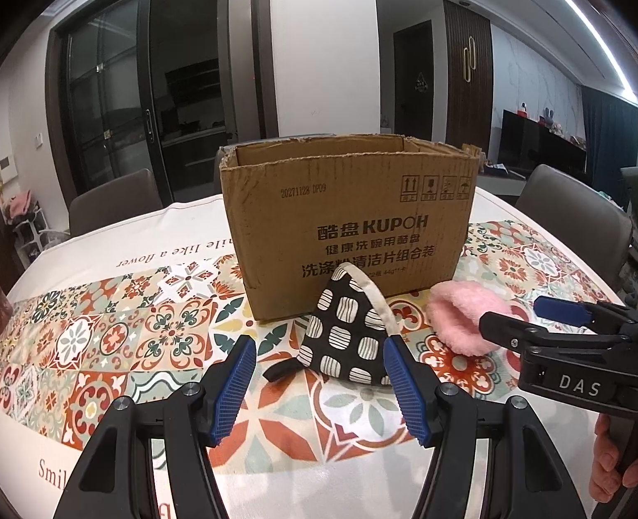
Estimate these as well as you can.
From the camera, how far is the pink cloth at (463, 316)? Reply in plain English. It's roughly 19.5 centimetres from the lens.
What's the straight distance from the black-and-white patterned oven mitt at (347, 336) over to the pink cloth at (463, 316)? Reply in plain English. Looks like 10.7 centimetres.
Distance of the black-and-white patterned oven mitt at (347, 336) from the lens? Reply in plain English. 18.7 centimetres or so.
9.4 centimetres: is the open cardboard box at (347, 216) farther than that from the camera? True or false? True
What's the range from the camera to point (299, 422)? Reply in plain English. Depth: 16.0 centimetres.
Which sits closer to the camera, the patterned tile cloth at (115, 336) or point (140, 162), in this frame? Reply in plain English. That would be the patterned tile cloth at (115, 336).
